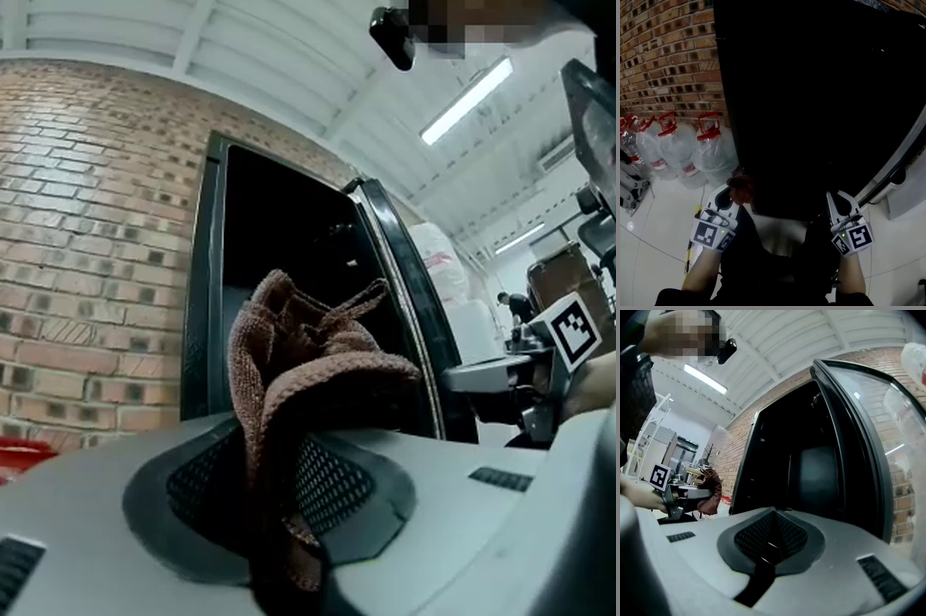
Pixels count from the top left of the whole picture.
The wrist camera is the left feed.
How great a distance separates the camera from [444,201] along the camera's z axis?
298.7 centimetres

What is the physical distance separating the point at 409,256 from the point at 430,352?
181 millimetres

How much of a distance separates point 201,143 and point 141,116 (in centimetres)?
32.9

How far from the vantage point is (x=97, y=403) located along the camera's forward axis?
321 millimetres

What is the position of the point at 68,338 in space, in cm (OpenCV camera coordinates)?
(-50.5, 7.7, 31.6)

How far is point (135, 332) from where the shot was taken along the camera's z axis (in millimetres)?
421

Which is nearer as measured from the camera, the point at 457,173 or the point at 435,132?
the point at 435,132

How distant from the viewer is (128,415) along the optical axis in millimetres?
356

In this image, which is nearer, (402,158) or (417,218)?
(402,158)

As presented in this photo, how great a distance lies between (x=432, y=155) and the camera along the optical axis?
7.396 feet

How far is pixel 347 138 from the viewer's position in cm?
193.0

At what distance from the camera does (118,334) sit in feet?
1.296

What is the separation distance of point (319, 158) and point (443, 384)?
164.7 centimetres

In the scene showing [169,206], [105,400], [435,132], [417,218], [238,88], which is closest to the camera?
[105,400]

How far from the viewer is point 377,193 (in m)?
0.475

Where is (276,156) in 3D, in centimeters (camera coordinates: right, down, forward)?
(-5.5, -30.6, 39.0)

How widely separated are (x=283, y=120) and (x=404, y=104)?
1.258 meters
